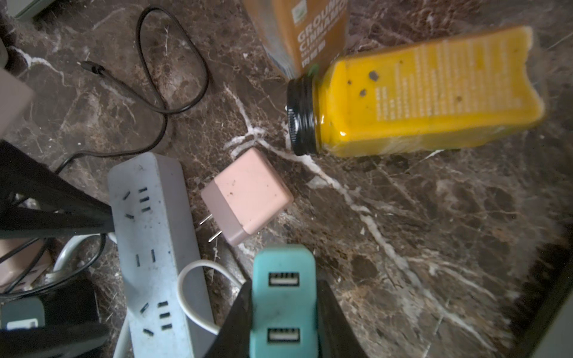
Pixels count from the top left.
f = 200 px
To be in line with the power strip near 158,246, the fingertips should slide 8 centimetres left.
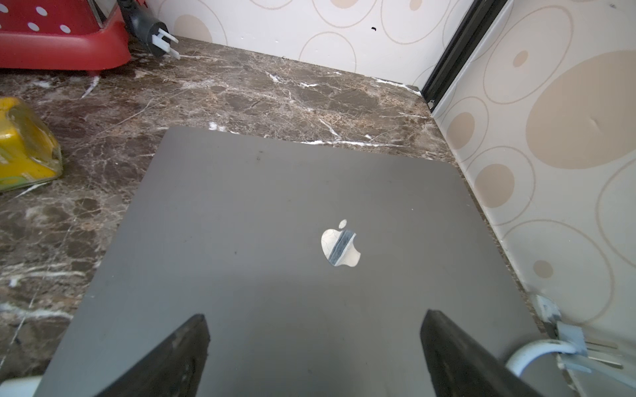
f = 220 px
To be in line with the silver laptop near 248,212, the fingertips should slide 5 centimetres left.
